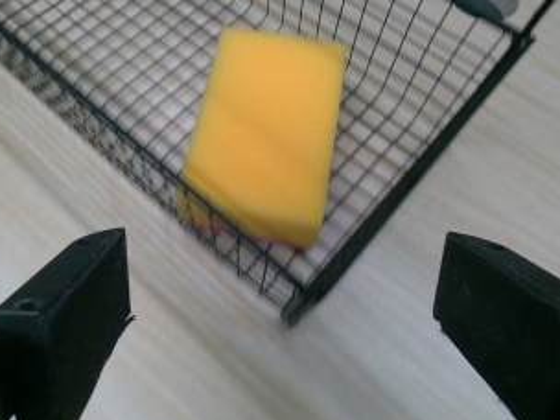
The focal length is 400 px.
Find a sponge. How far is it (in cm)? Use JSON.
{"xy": [264, 131], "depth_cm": 19.4}
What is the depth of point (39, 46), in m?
0.255
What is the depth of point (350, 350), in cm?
18.9
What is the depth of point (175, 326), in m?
0.193
